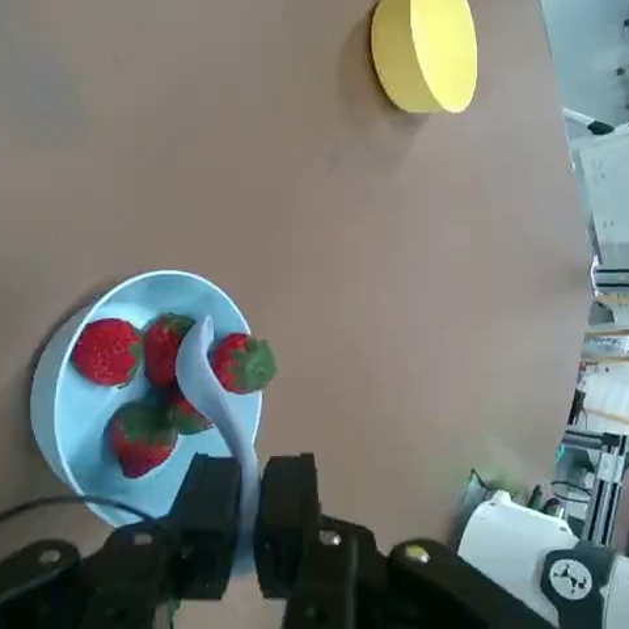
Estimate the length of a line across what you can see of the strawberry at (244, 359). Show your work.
True size: about 3.0 cm
Opposite edges: (244, 334), (244, 393)
Apparent size = 393 - 334 = 59 px
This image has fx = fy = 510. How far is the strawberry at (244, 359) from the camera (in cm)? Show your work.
Depth = focal length * true size / apparent size = 510 * 3.0 / 59 = 25.9 cm
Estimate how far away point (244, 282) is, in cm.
32.9
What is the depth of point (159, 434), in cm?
25.1
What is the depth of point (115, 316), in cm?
25.2
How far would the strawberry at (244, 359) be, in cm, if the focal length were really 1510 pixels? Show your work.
Depth = focal length * true size / apparent size = 1510 * 3.0 / 59 = 76.8 cm
